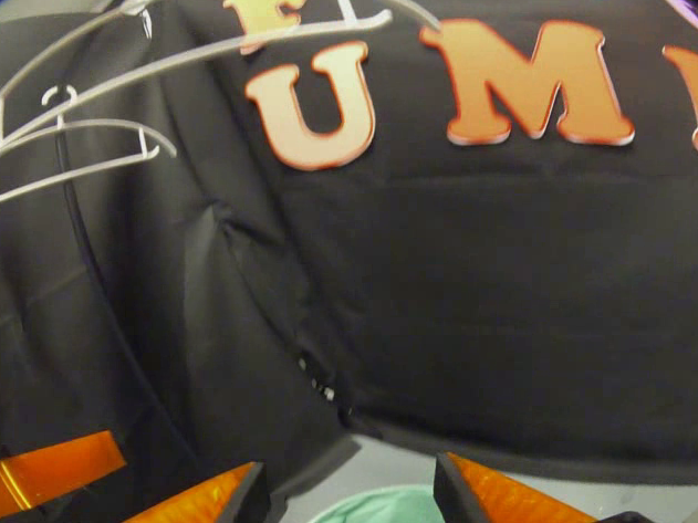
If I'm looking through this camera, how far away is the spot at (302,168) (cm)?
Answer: 83.7
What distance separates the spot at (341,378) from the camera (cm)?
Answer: 104.5
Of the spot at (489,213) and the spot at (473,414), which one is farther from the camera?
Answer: spot at (473,414)
